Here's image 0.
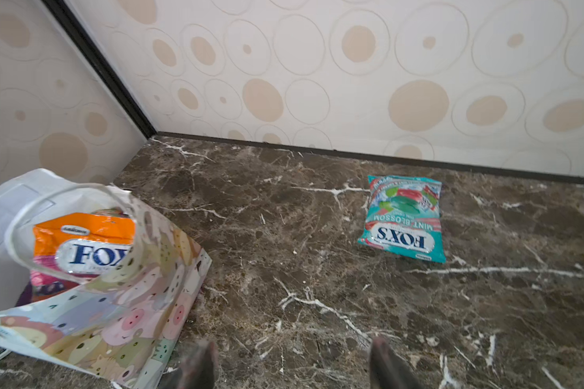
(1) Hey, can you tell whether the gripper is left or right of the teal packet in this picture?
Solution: Left
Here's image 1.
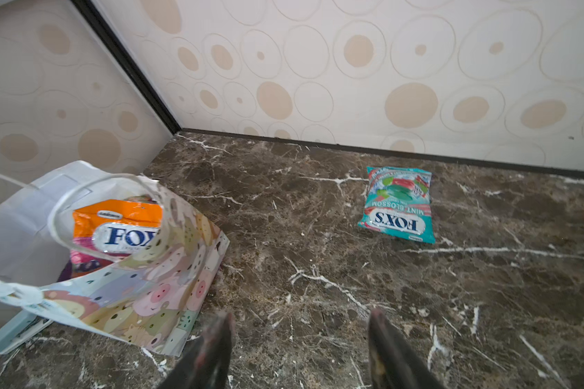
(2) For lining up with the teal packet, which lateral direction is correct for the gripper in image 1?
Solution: Right
